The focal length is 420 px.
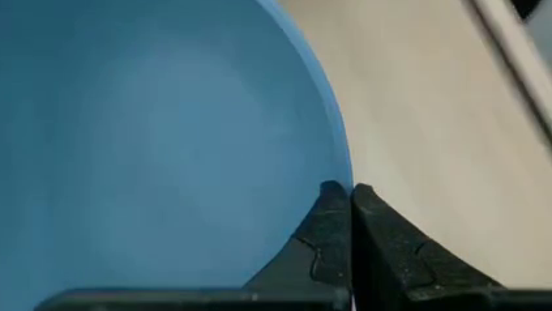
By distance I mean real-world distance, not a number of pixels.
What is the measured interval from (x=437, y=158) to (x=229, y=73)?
135 mm

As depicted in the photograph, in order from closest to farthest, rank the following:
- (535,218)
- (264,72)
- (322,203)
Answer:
(322,203), (264,72), (535,218)

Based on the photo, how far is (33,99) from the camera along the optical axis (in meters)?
0.159

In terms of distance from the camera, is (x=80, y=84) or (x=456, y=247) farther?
(x=456, y=247)

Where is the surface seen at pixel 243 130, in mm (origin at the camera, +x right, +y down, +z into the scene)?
(-11, -9, 151)

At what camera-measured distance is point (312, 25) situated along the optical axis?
25.5cm

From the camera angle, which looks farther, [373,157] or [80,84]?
[373,157]

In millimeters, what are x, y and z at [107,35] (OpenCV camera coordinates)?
(-59, -42, 150)

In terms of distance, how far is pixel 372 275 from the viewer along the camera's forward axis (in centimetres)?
7.6

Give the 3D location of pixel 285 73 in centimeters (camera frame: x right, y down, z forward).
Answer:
(0.3, -2.6, 13.2)

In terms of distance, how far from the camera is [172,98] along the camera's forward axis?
6.22 inches

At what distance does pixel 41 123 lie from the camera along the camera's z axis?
163mm

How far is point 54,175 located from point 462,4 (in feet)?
0.768

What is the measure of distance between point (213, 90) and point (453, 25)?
0.166 metres

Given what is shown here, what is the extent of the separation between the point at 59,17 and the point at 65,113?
0.037 meters

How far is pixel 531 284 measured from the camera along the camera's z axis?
8.06 inches

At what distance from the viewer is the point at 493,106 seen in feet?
0.748

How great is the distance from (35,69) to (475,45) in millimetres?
222

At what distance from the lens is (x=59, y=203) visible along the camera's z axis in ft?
0.550

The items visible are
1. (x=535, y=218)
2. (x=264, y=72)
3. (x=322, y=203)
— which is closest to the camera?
(x=322, y=203)

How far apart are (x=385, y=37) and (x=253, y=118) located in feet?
0.448

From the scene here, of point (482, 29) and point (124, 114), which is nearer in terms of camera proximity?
point (124, 114)

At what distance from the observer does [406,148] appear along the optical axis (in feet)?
0.752
